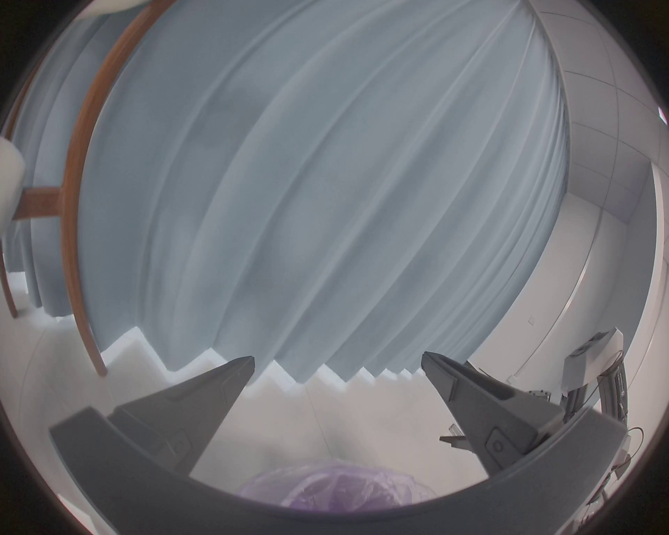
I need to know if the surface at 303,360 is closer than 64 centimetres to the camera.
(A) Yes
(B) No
A

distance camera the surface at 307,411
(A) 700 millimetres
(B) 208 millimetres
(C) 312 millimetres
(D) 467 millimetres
D

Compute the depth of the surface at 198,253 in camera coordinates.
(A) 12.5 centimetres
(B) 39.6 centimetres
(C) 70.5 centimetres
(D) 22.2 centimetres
D

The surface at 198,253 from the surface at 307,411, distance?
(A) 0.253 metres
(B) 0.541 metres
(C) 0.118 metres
B

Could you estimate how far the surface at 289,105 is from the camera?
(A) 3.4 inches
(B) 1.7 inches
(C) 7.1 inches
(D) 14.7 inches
C

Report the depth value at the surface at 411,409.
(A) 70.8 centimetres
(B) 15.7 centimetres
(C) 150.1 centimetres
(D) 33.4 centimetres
A

